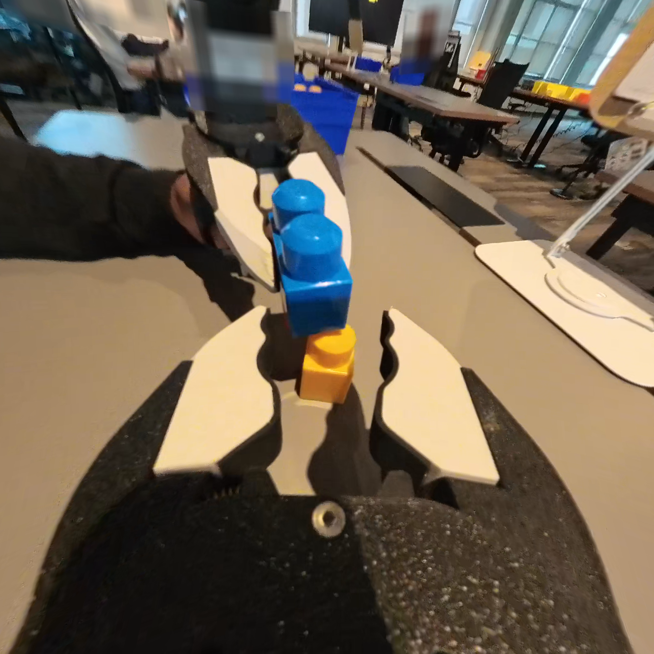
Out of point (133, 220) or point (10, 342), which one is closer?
point (10, 342)

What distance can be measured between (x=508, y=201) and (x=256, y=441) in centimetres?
362.4

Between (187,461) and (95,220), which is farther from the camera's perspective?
(95,220)

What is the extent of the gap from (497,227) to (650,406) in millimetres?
303

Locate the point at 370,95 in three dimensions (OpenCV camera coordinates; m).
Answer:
(0.465, -2.480, 2.935)

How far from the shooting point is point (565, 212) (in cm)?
286.8

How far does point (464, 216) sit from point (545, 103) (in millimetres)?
4612

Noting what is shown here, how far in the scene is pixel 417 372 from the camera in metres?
0.086

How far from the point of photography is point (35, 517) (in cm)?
13.2

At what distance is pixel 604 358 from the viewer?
0.255 m

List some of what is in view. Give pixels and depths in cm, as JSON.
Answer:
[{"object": "blue block", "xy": [315, 293], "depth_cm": 12.5}, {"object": "yellow one-stud block", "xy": [327, 368], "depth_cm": 16.7}, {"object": "table", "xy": [106, 336], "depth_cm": 20.6}]

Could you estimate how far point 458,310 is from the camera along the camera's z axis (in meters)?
0.282

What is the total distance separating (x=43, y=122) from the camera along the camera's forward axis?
7.689ft

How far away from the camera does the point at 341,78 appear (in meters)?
3.324

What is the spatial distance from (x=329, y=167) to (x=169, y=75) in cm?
172.8

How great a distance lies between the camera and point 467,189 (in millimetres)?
536

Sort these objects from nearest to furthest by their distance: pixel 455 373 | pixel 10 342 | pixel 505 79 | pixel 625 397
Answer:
pixel 455 373 < pixel 10 342 < pixel 625 397 < pixel 505 79

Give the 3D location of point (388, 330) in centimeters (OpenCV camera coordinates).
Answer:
(2.6, 0.2, 11.7)
